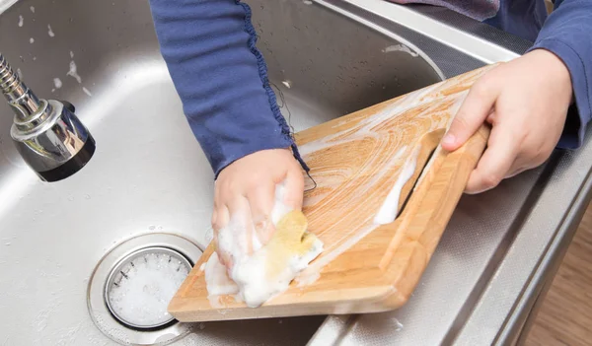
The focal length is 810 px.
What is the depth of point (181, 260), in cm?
79.5
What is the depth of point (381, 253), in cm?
49.5
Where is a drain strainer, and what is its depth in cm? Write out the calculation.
Pixel: (146, 287)
Edge pixels: (118, 319), (175, 250)
Size in the image = sqrt((175 - 118)^2 + (319 - 250)^2) = 89 px
Physical size ≈ 8.6 cm
Depth = focal length * physical size / size in the image = 810 * 8.6 / 89 = 78.3 cm
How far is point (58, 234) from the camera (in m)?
0.807
